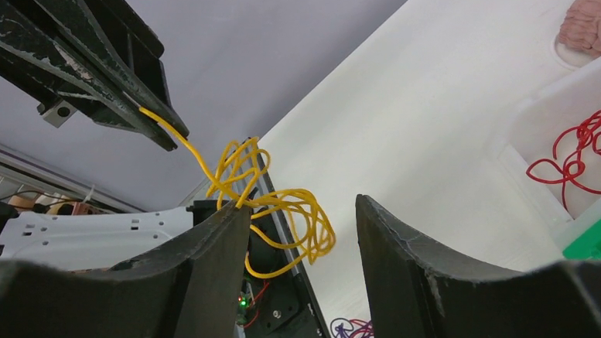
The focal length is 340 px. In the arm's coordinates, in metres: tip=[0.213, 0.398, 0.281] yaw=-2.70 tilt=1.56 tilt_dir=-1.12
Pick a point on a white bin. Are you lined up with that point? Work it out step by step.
White bin: pixel (599, 86)
Going straight down, the gripper lands at: (471, 320)
Offset right in the image: about 0.177 m
Offset up in the image: about 0.161 m
Image right, in the arm's axes = (cos(yaw), sin(yaw)) = (cos(-2.70), sin(-2.70)) = (-0.904, -0.427)
Image up, in the arm's axes = (-sin(yaw), cos(yaw)) = (0.427, -0.904)
Move = offset right * image right + offset up * image up = 0.177 * (-0.904, -0.427) + 0.161 * (0.427, -0.904) = (-0.091, -0.221) m
Goal = tip + move = (0.213, 0.398) + (-0.091, -0.221) = (0.122, 0.177) m
Distance to move = sqrt((-0.091)^2 + (-0.221)^2) = 0.239 m
Lined up (within 0.02 m)? 0.239 >= 0.02, so no
